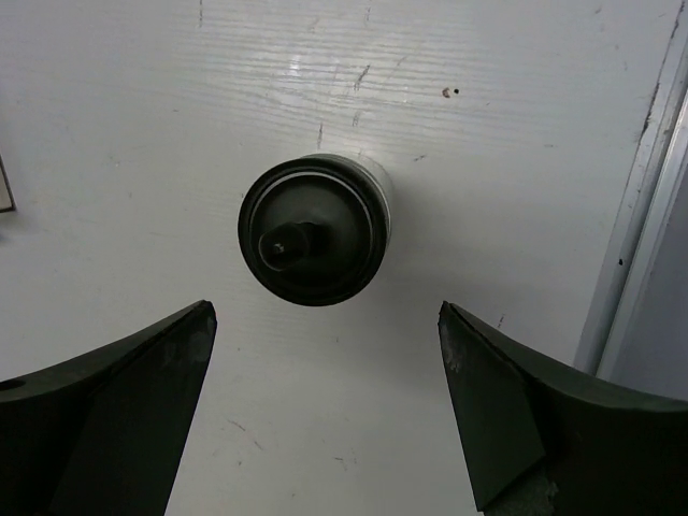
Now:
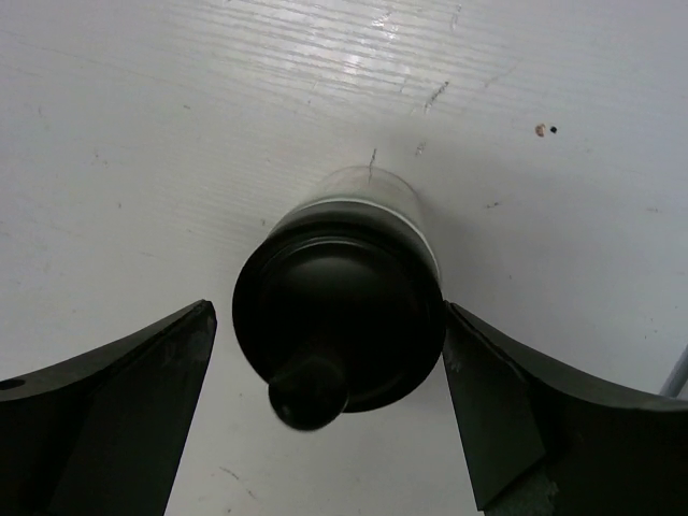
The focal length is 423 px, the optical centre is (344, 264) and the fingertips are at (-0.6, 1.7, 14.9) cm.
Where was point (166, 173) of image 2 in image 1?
[163, 165]
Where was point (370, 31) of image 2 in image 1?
[305, 35]
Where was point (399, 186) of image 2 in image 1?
[346, 151]
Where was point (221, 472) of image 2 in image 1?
[230, 425]
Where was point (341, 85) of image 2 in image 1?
[289, 78]
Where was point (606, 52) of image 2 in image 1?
[485, 27]
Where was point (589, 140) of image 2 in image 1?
[485, 95]
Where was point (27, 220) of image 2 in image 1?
[61, 216]
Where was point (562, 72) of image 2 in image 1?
[454, 46]
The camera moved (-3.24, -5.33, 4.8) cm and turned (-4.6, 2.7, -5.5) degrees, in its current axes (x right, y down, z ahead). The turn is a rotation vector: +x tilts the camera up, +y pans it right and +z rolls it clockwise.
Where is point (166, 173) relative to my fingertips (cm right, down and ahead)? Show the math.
Same point in image 1: (163, 165)
Lens distortion: small
With the camera's turn undone = (163, 165) rotated by (4.6, -2.7, 5.5) degrees = (147, 107)
Disparity in y = 107 - 173 = -66 px
Pixels from centre = 107 - 264 = -157 px
Depth = (focal length × move down - pixels from centre × move ahead) / disparity = (423 × (-5.33) - (-157) × 4.8) / (-66) = (-2254.59 - (-753.6)) / (-66) = -1500.99 / (-66) = 22.7 cm
Right of the camera = (x - centre x) × depth / focal length = (166 - 344) × 22.7 / 423 = -9.6 cm
Down from the camera = (y - centre y) × depth / focal length = (173 - 264) × 22.7 / 423 = -4.9 cm
From the fingertips = (right, down, depth) - fingertips = (-9.6, -4.9, 22.7) - (-0.6, 1.7, 14.9) = (-9.0, -6.6, 7.8) cm
Between the fingers? no
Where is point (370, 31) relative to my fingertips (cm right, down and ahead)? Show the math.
Same point in image 1: (305, 35)
Lens distortion: small
With the camera's turn undone = (305, 35) rotated by (4.6, -2.7, 5.5) degrees = (307, -16)
Disparity in x = 307 - 370 = -63 px
Pixels from centre = 307 - 344 = -37 px
Depth = (focal length × move right - pixels from centre × move ahead) / disparity = (423 × (-3.24) - (-37) × 4.8) / (-63) = (-1370.52 - (-177.6)) / (-63) = -1192.92 / (-63) = 18.9 cm
Right of the camera = (x - centre x) × depth / focal length = (370 - 344) × 18.9 / 423 = 1.2 cm
Down from the camera = (y - centre y) × depth / focal length = (31 - 264) × 18.9 / 423 = -10.4 cm
From the fingertips = (right, down, depth) - fingertips = (1.2, -10.4, 18.9) - (-0.6, 1.7, 14.9) = (1.8, -12.1, 4.0) cm
Between the fingers? no
